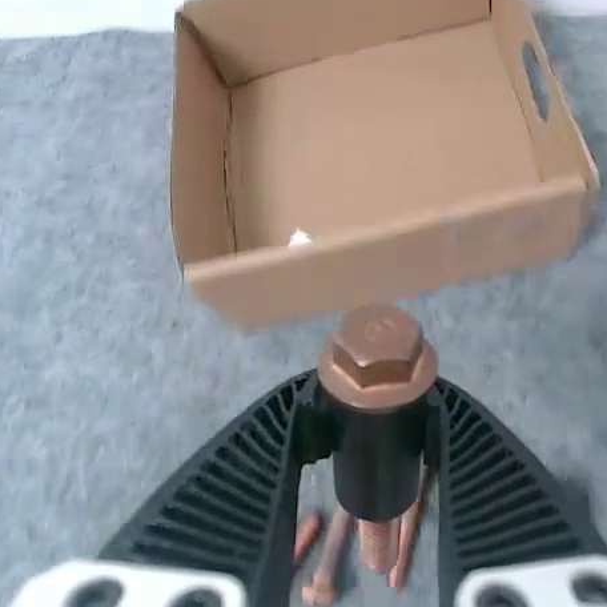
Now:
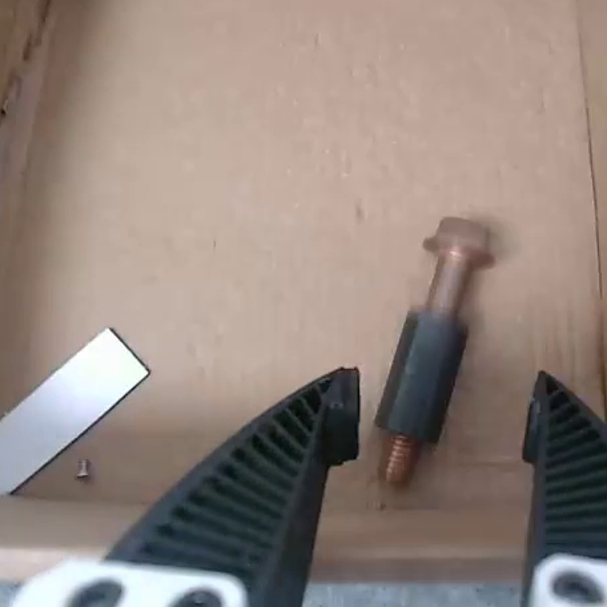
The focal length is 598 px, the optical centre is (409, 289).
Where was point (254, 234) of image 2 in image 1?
[362, 192]
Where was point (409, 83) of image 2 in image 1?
[424, 103]
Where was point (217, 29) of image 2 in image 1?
[322, 105]
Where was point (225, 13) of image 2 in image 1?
[324, 97]
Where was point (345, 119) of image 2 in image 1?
[395, 129]
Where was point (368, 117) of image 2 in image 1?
[406, 125]
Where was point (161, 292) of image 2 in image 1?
[324, 228]
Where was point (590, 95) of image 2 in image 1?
[519, 80]
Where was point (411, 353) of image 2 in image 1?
hidden
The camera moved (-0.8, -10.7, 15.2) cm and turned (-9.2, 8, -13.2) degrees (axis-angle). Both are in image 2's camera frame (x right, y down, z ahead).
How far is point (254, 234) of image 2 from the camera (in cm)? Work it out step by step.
In image 1: (362, 192)
Lens distortion: small
Corrected for the turn = (362, 192) rotated by (9.2, -8, 13.2) degrees = (310, 69)
Shift in y = 69 - 234 = -165 px
Pixels from centre = 69 - 289 = -220 px
Depth = (focal length * move down - pixels from centre * move ahead) / shift = (598 * (-10.7) - (-220) * 15.2) / (-165) = (-6398.6 - (-3344)) / (-165) = -3054.6 / (-165) = 18.5 cm
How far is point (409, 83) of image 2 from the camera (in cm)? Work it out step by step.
In image 1: (424, 103)
Lens distortion: small
Corrected for the turn = (424, 103) rotated by (9.2, -8, 13.2) degrees = (396, -9)
Shift in y = -9 - 83 = -92 px
Pixels from centre = -9 - 289 = -298 px
Depth = (focal length * move down - pixels from centre * move ahead) / shift = (598 * (-10.7) - (-298) * 15.2) / (-92) = (-6398.6 - (-4529.6)) / (-92) = -1869 / (-92) = 20.3 cm
